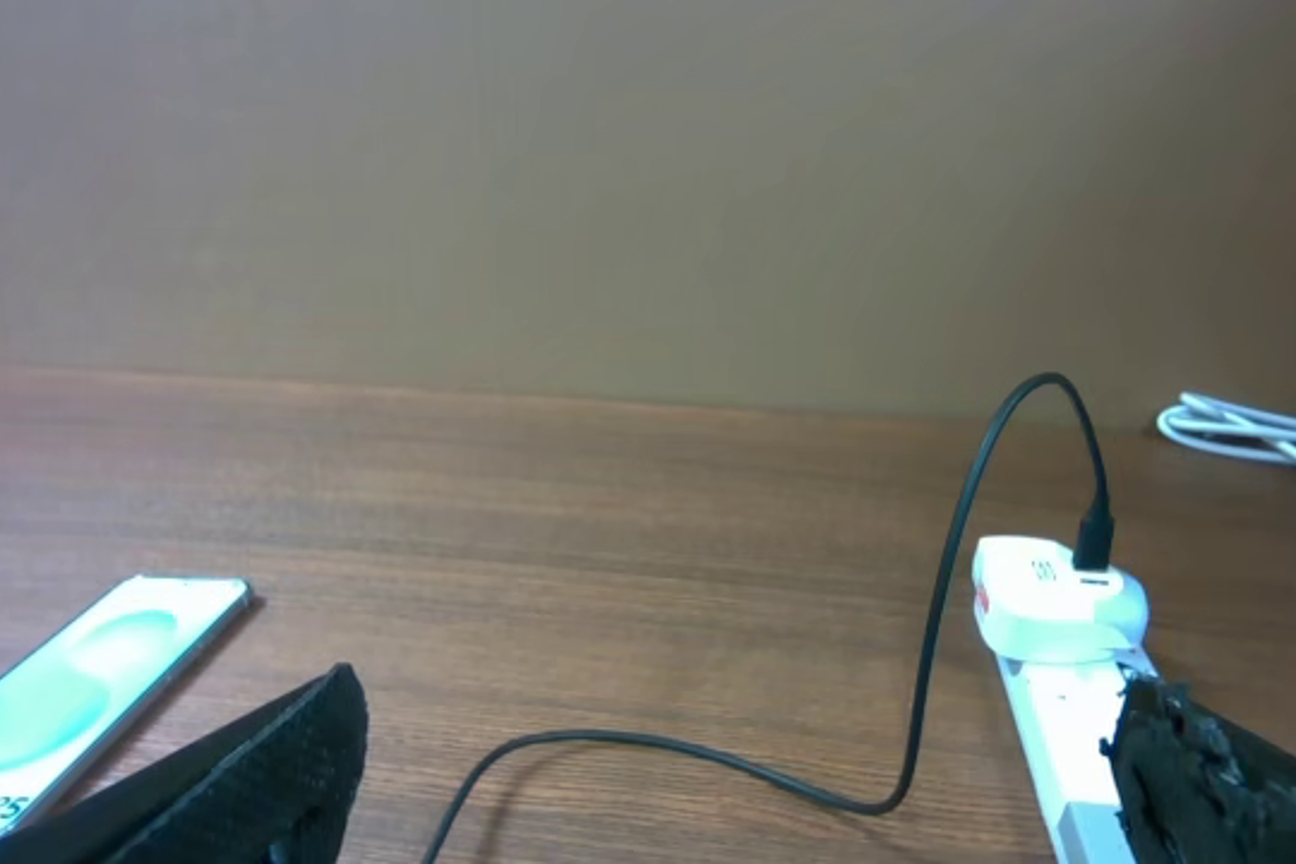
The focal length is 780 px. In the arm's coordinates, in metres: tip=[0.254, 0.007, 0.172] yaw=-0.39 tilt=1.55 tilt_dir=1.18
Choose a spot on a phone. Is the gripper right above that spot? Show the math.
Phone: at (63, 704)
Going straight down, the gripper lands: below the image
Gap right in the image ≈ -0.274 m
Gap up in the image ≈ 0.169 m
Image right, in the arm's axes = (cos(yaw), sin(yaw)) = (cos(-0.39), sin(-0.39)) = (0.925, -0.380)
Image up, in the arm's axes = (-sin(yaw), cos(yaw)) = (0.380, 0.925)
Move = gap right × image right + gap up × image up = -0.274 × (0.925, -0.380) + 0.169 × (0.380, 0.925) = (-0.189, 0.260) m
Goal = tip + move = (0.254, 0.007) + (-0.189, 0.260) = (0.065, 0.267) m
Length of the move = √((-0.189)² + 0.260²) = 0.321 m
Lined up (within 0.02 m)? 0.321 ≥ 0.02, so no
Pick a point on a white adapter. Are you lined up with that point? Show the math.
White adapter: at (1062, 613)
Going straight down, the gripper lands: below the image
Gap right in the image ≈ 0.142 m
Gap up in the image ≈ 0.196 m
Image right, in the arm's axes = (cos(yaw), sin(yaw)) = (cos(-0.39), sin(-0.39)) = (0.925, -0.380)
Image up, in the arm's axes = (-sin(yaw), cos(yaw)) = (0.380, 0.925)
Move = gap right × image right + gap up × image up = 0.142 × (0.925, -0.380) + 0.196 × (0.380, 0.925) = (0.206, 0.127) m
Goal = tip + move = (0.254, 0.007) + (0.206, 0.127) = (0.460, 0.134) m
Length of the move = √(0.206² + 0.127²) = 0.242 m
Lined up (within 0.02 m)? 0.242 ≥ 0.02, so no
